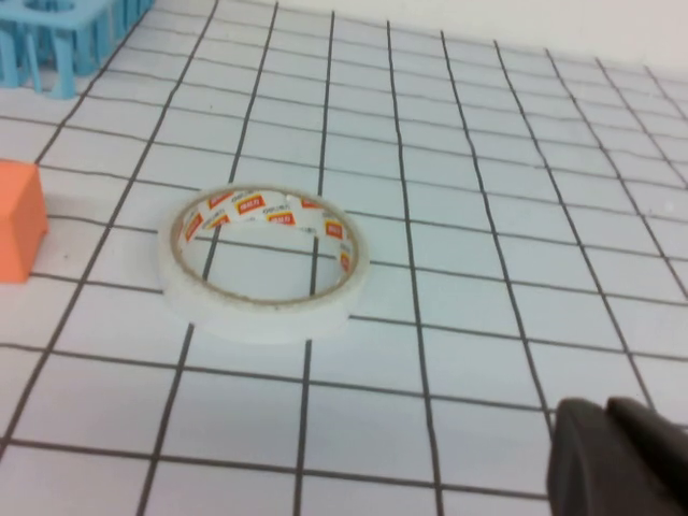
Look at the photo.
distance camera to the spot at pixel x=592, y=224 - 39.9 cm.
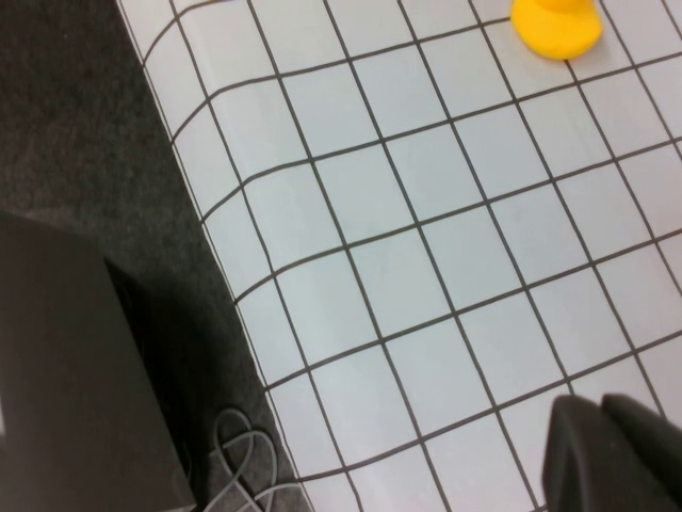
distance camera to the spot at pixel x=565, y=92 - 36.7 cm.
